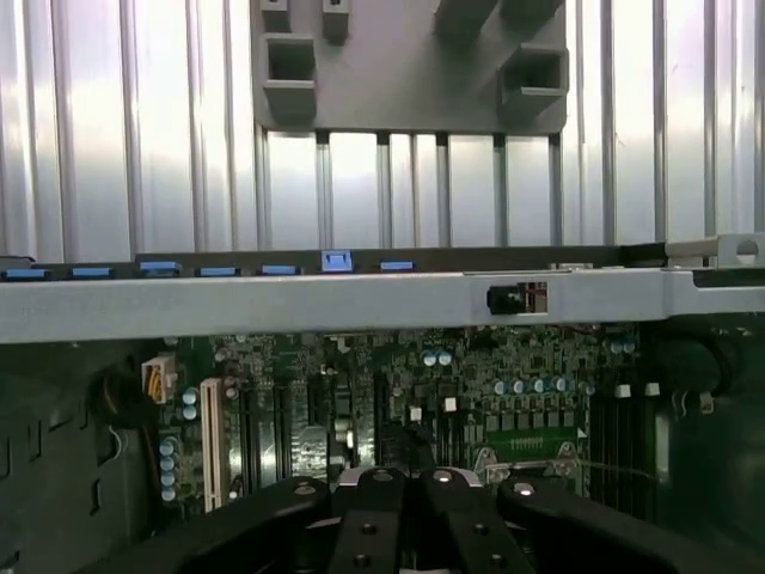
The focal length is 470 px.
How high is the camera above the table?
31.0 centimeters

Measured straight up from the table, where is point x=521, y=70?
2.4 centimeters

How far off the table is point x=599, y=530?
23.2 centimeters

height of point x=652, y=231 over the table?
0.0 centimeters

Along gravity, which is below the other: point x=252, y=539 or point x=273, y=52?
point x=273, y=52

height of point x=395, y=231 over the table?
0.0 centimeters

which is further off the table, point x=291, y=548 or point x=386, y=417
point x=291, y=548

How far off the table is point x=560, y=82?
4.2 centimeters

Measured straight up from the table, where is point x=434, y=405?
3.7 centimeters

